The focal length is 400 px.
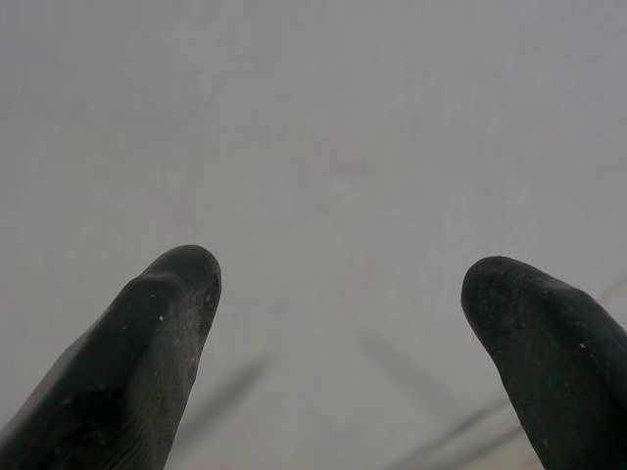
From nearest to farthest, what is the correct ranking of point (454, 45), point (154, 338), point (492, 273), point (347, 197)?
point (154, 338) < point (492, 273) < point (454, 45) < point (347, 197)

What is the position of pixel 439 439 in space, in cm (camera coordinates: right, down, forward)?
(10.6, 18.2, 35.4)

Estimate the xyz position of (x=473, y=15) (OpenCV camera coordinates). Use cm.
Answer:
(4.4, -6.3, 11.5)

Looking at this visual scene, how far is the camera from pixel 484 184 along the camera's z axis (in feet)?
0.503

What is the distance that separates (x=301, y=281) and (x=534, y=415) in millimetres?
109

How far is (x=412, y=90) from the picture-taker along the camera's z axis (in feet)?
0.416

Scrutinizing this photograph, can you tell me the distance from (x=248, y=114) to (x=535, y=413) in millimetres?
105

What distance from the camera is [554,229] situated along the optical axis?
0.568 ft

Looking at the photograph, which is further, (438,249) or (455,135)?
(438,249)

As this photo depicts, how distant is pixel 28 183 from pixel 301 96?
0.290 feet

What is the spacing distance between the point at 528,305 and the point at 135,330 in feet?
0.232

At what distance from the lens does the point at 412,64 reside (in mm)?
122

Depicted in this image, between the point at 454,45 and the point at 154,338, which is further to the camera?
the point at 454,45

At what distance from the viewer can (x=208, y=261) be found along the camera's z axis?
95 mm

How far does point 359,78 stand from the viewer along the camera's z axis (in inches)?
4.80

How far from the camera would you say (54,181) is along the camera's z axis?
4.90 inches

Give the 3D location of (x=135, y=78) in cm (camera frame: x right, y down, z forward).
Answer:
(-5.0, -4.2, 10.9)

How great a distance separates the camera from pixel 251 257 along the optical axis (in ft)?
0.521

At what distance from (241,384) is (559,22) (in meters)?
0.213

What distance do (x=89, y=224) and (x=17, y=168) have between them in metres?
0.027

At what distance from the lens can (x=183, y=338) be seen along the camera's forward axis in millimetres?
77

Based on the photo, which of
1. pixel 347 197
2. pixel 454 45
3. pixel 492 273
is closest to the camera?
pixel 492 273

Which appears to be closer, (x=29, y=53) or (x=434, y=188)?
(x=29, y=53)
